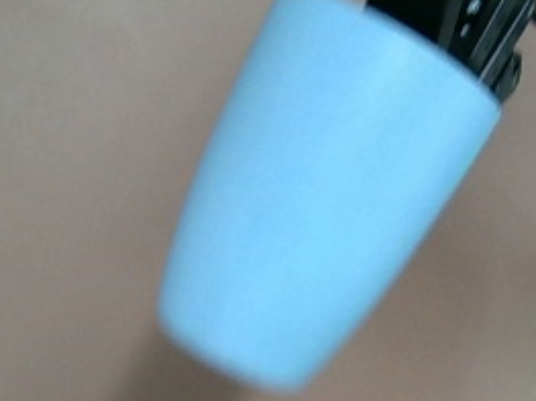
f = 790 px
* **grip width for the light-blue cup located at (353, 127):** 8.4 cm
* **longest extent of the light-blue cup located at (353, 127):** 13.6 cm
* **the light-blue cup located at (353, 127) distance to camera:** 26.6 cm
